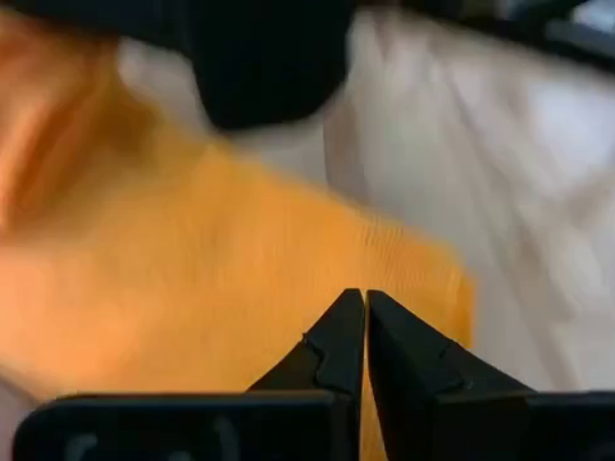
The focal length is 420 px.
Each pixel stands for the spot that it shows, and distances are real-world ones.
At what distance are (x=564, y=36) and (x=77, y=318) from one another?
450 millimetres

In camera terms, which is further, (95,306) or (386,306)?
(95,306)

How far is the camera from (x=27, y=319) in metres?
0.108

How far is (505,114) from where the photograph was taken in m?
0.283

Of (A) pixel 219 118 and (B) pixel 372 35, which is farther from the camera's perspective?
(B) pixel 372 35

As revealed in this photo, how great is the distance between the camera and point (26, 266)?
116 millimetres

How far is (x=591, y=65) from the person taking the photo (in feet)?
1.271

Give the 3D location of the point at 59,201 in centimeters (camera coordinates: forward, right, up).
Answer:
(13.1, -7.6, 0.9)

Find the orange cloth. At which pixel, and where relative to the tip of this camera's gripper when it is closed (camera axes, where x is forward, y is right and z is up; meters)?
[171,258], offset (0.020, -0.057, 0.012)

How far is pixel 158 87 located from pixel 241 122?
0.154 metres

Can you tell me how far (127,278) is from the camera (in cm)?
12.1

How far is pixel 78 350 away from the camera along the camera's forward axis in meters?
0.106

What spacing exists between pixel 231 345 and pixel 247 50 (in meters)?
0.079

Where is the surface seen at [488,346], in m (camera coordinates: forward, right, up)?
(0.152, 0.068, -0.044)

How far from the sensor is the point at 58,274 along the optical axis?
0.117 meters

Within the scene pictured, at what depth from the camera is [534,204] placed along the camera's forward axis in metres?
0.221

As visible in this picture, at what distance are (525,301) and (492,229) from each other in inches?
1.57

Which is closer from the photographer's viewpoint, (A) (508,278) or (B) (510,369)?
(B) (510,369)
